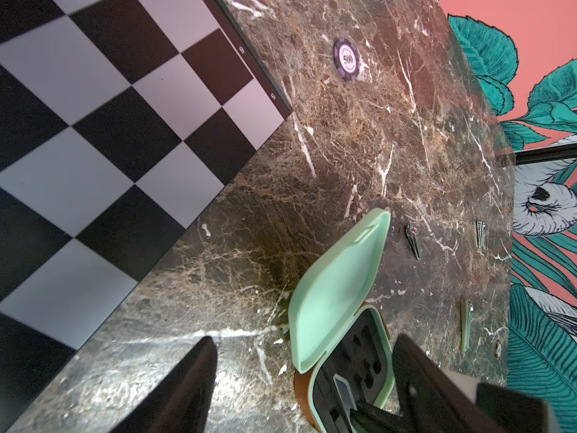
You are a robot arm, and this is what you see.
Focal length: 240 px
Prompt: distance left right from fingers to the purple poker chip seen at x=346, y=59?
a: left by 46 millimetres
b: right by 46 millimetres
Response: b

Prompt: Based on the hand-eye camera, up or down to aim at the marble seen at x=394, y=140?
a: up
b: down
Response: a

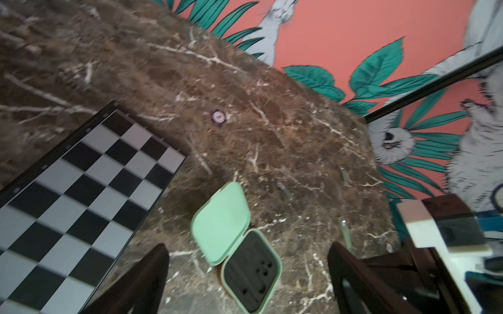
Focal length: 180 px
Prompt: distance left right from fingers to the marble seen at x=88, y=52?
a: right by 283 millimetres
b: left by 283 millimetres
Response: b

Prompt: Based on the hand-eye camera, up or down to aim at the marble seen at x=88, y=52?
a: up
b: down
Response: a

